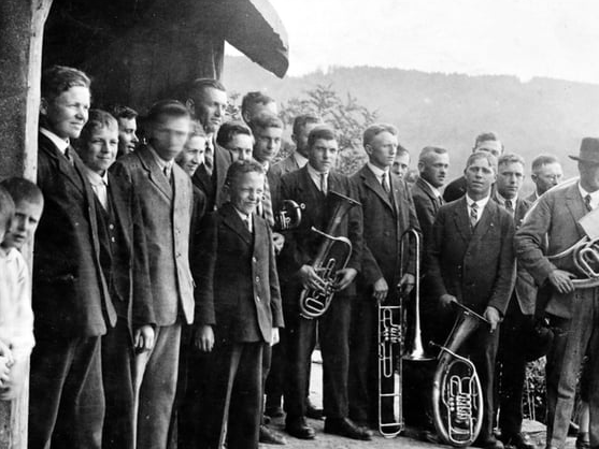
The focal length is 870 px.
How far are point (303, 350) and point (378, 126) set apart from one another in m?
1.86

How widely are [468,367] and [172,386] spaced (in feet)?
8.64

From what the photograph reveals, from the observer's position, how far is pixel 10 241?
3.47 m

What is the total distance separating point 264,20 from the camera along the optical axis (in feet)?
20.1

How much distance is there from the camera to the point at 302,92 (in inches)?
456

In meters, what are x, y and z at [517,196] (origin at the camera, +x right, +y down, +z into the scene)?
(1.85, -0.24, 7.49)

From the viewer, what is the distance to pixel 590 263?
625cm

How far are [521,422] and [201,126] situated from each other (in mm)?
3403

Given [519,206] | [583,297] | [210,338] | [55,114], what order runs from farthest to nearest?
[519,206]
[583,297]
[210,338]
[55,114]

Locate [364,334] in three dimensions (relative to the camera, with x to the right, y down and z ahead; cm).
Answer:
(50, 86, 679)

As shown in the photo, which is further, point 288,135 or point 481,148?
point 288,135

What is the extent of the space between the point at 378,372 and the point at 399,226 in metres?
1.15

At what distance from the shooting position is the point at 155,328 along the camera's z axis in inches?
182

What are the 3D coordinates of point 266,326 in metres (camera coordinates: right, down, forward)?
(-0.19, 0.58, 4.95)

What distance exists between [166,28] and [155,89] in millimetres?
482

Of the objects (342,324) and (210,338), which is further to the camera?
(342,324)

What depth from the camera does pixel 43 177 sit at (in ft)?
12.6

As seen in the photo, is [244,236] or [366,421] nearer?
[244,236]

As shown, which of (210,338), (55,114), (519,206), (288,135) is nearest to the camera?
(55,114)

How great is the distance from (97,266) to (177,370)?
125 centimetres

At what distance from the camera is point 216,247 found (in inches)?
196

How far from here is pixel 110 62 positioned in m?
6.74

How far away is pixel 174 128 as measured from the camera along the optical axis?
15.3ft
